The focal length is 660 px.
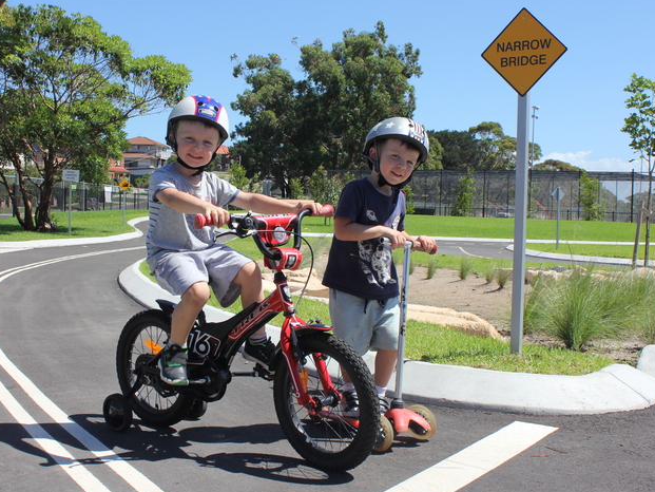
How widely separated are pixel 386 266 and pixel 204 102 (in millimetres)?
1516

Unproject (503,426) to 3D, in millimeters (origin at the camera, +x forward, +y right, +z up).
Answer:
(4552, 1195, -1223)

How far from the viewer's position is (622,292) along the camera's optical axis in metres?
7.62

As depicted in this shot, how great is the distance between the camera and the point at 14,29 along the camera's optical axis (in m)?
23.7

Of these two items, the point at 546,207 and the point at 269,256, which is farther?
the point at 546,207

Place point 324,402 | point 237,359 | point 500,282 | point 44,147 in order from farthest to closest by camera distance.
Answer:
point 44,147 → point 500,282 → point 237,359 → point 324,402

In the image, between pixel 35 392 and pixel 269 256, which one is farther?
pixel 35 392

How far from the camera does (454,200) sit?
174ft

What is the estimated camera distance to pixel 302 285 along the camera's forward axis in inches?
433

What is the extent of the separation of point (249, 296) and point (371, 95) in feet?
170

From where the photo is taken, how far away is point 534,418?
4721 mm

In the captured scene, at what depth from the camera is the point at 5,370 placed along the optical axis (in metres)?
5.67

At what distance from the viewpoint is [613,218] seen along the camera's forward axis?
47.4 m

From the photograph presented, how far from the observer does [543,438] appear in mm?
4291

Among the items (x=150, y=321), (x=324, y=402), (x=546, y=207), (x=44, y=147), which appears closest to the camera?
(x=324, y=402)

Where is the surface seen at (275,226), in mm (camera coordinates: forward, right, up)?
(3663, -289, 109)

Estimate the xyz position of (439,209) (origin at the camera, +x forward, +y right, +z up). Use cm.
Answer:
(5421, 910, 297)

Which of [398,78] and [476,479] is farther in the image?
[398,78]

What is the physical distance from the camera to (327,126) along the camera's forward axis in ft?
186

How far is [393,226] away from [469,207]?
47.7 m

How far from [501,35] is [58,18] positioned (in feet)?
74.4

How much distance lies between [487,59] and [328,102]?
51.0 m

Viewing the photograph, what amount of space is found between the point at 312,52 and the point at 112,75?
3360 centimetres
